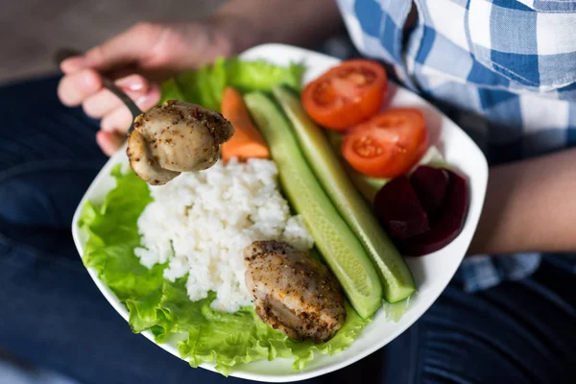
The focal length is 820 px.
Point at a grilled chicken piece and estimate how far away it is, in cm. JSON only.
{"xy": [176, 140], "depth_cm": 45.2}
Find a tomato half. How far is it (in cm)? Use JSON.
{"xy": [346, 94], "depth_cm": 57.5}
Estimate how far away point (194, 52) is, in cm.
63.1
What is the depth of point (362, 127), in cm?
57.4
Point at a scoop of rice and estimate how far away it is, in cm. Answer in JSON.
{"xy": [217, 228], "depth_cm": 52.4}
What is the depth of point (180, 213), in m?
0.532
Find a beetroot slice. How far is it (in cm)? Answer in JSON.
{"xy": [444, 221], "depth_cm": 51.3}
